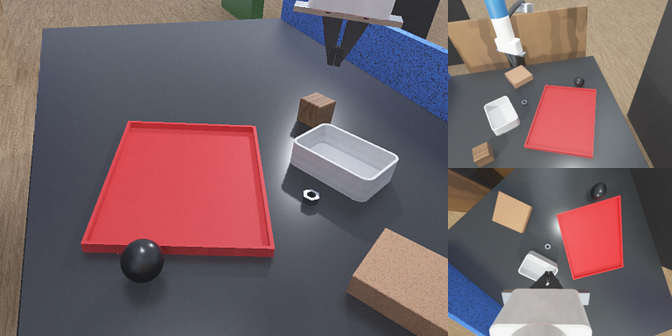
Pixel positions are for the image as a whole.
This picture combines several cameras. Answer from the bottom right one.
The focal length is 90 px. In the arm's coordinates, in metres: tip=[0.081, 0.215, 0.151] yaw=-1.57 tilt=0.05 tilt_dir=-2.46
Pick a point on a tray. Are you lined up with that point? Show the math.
Tray: at (537, 266)
Going straight down, the gripper lands at: (550, 244)
Offset right in the picture: about -0.055 m
Offset up in the picture: about -0.090 m
Picture right, in the arm's axes = (cos(yaw), sin(yaw)) = (cos(-1.57), sin(-1.57)) = (0.001, -1.000)
Picture up, in the arm's axes = (-sin(yaw), cos(yaw)) = (1.000, 0.001)
Move = offset right * picture right + offset up * picture up = -0.055 * (0.001, -1.000) + (-0.090) * (1.000, 0.001) = (-0.090, 0.055) m
Target = tip + move = (0.081, 0.215) + (-0.090, 0.055) = (-0.009, 0.270) m
Length of the move = sqrt((-0.090)^2 + 0.055^2) = 0.105 m
Lined up (within 0.02 m)? 0.105 >= 0.02, so no
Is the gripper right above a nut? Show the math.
Nut: at (547, 247)
Going straight down, the gripper lands at: (550, 244)
Offset right in the picture: about -0.011 m
Offset up in the picture: about -0.012 m
Picture right, in the arm's axes = (cos(yaw), sin(yaw)) = (cos(-1.57), sin(-1.57)) = (0.001, -1.000)
Picture up, in the arm's axes = (-sin(yaw), cos(yaw)) = (1.000, 0.001)
Move = offset right * picture right + offset up * picture up = -0.011 * (0.001, -1.000) + (-0.012) * (1.000, 0.001) = (-0.012, 0.011) m
Target = tip + move = (0.081, 0.215) + (-0.012, 0.011) = (0.069, 0.226) m
Length of the move = sqrt((-0.012)^2 + 0.011^2) = 0.016 m
Lined up (within 0.02 m)? 0.016 < 0.02, so yes
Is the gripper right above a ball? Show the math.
Ball: at (598, 191)
Going straight down, the gripper lands at: (550, 244)
Offset right in the picture: about 0.136 m
Offset up in the picture: about 0.162 m
Picture right, in the arm's axes = (cos(yaw), sin(yaw)) = (cos(-1.57), sin(-1.57)) = (0.001, -1.000)
Picture up, in the arm's axes = (-sin(yaw), cos(yaw)) = (1.000, 0.001)
Move = offset right * picture right + offset up * picture up = 0.136 * (0.001, -1.000) + 0.162 * (1.000, 0.001) = (0.162, -0.136) m
Target = tip + move = (0.081, 0.215) + (0.162, -0.136) = (0.243, 0.079) m
Length of the move = sqrt(0.162^2 + (-0.136)^2) = 0.212 m
Lined up (within 0.02 m)? 0.212 >= 0.02, so no
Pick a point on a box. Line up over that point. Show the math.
Box: at (511, 212)
Going straight down, the gripper lands at: (550, 244)
Offset right in the picture: about -0.116 m
Offset up in the picture: about 0.108 m
Picture right, in the arm's axes = (cos(yaw), sin(yaw)) = (cos(-1.57), sin(-1.57)) = (0.001, -1.000)
Picture up, in the arm's axes = (-sin(yaw), cos(yaw)) = (1.000, 0.001)
Move = offset right * picture right + offset up * picture up = -0.116 * (0.001, -1.000) + 0.108 * (1.000, 0.001) = (0.108, 0.116) m
Target = tip + move = (0.081, 0.215) + (0.108, 0.116) = (0.189, 0.331) m
Length of the move = sqrt(0.108^2 + 0.116^2) = 0.158 m
Lined up before the move (within 0.02 m)? 0.158 >= 0.02, so no
